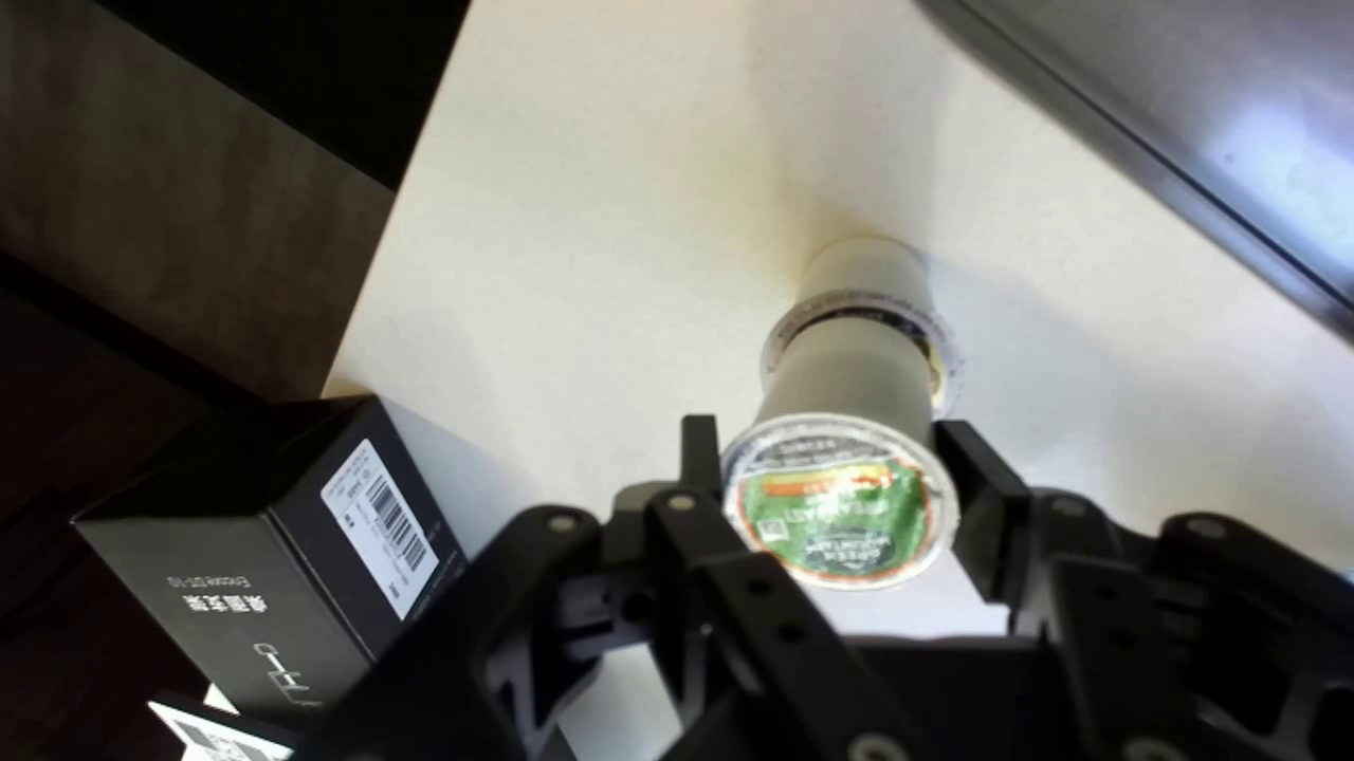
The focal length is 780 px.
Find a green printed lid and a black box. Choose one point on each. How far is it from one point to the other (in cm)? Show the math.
Green printed lid: pixel (839, 489), depth ≈ 15.2 cm
Black box: pixel (275, 540), depth ≈ 24.7 cm
Difference in the image plane ≈ 16.3 cm
Depth difference = 24.7 - 15.2 = 9.5 cm
Total distance = √(difference in the image plane² + depth difference²) = √(16.3² + 9.5²) = 18.9 cm
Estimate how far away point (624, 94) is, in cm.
20.9
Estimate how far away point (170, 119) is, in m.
1.294
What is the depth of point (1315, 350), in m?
0.213
